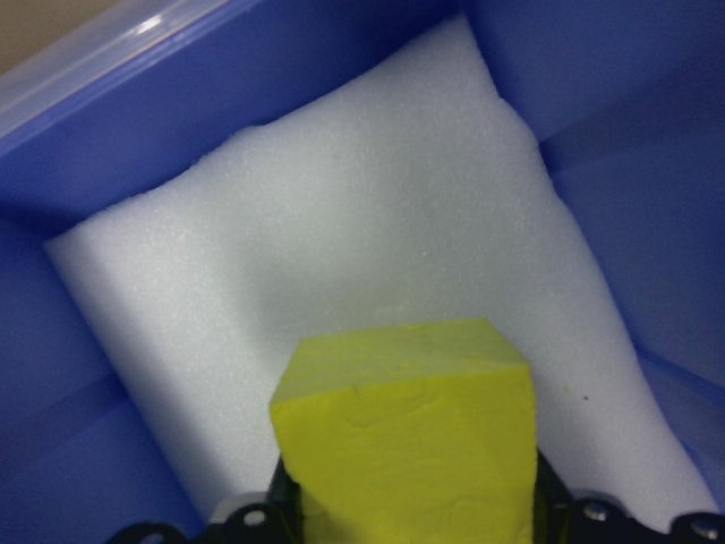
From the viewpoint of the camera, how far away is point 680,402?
168 millimetres

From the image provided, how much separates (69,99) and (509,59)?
130mm

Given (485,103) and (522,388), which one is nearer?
(522,388)

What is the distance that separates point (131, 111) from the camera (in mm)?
158

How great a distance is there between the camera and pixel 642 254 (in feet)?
0.482

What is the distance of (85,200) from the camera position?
7.23 inches

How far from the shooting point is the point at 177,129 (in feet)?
0.566

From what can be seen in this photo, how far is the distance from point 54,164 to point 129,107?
32 mm

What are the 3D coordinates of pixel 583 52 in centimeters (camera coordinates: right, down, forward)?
(5.2, -5.3, 12.5)

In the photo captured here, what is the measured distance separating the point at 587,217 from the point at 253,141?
116mm

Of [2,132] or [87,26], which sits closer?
[2,132]

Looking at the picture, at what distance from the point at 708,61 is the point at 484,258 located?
4.05 inches

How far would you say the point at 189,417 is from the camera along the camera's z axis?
19.5cm

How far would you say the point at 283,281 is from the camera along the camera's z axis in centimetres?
18.9

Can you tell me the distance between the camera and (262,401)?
0.636 ft

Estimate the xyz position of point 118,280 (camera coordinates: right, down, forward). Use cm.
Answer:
(-9.1, 0.3, 19.2)

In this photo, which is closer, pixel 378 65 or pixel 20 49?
pixel 378 65
